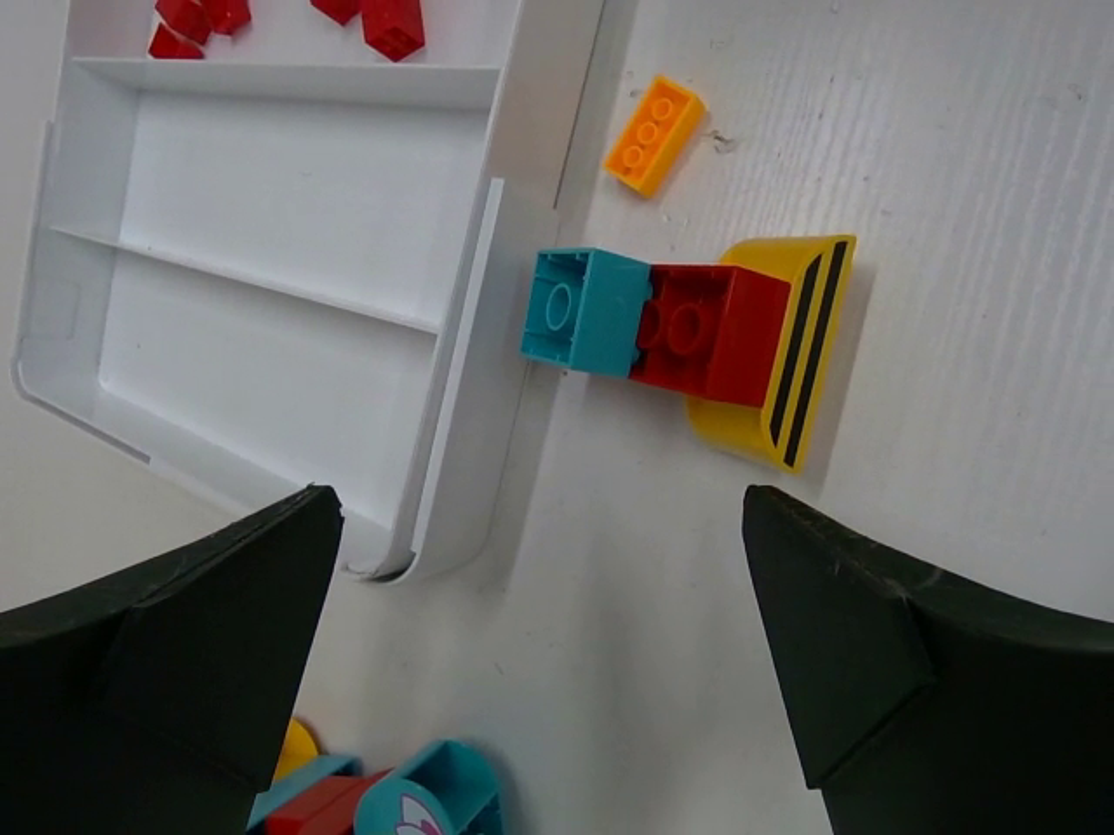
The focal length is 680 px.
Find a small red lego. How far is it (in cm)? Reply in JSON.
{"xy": [392, 25], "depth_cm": 24.1}
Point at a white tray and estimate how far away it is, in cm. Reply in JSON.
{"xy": [284, 256], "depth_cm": 28.9}
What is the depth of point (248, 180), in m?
0.30
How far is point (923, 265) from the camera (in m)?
0.18
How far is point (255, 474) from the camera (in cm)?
28.9
